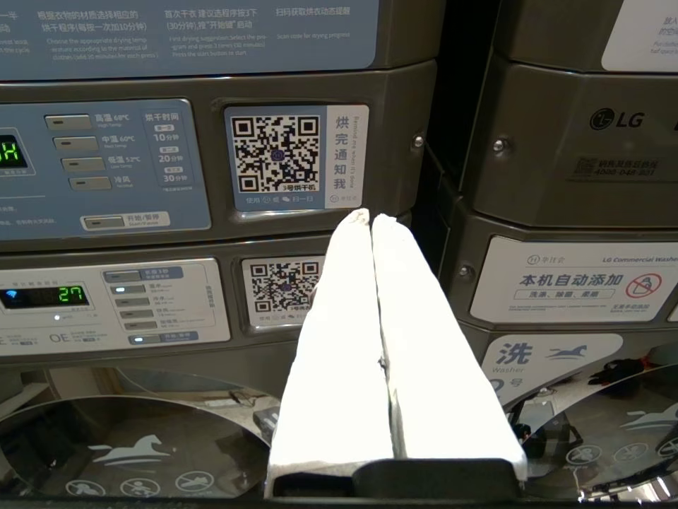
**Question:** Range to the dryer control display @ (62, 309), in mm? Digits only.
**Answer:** 408

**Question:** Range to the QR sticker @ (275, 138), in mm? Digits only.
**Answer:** 329

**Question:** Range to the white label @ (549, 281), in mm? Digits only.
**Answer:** 441

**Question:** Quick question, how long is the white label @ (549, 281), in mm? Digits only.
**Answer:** 192

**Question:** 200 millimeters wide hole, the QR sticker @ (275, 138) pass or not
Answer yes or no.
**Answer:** Yes

